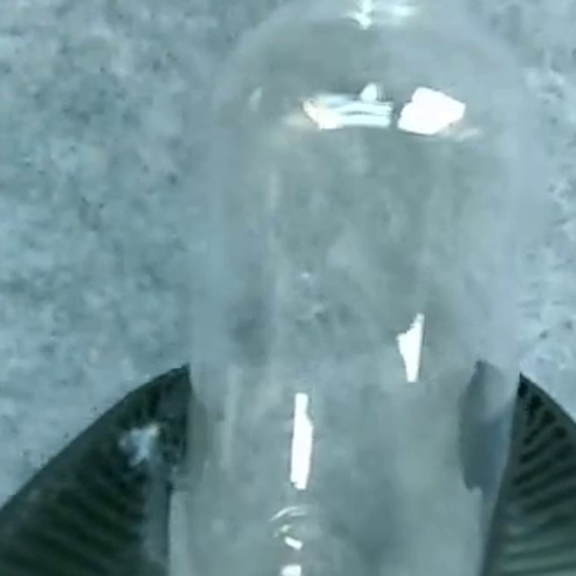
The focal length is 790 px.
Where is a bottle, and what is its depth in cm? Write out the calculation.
Pixel: (367, 180)
Edges: (197, 242), (519, 262)
Span in the image = √((519 - 197)² + (262 - 242)²) = 323 px
Actual span ≈ 4.8 cm
Distance from the camera = focal length · actual span / span in the image = 790 · 4.8 / 323 = 11.7 cm
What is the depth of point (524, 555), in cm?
8.6
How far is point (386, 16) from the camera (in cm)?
11.0
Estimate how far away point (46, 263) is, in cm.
11.8
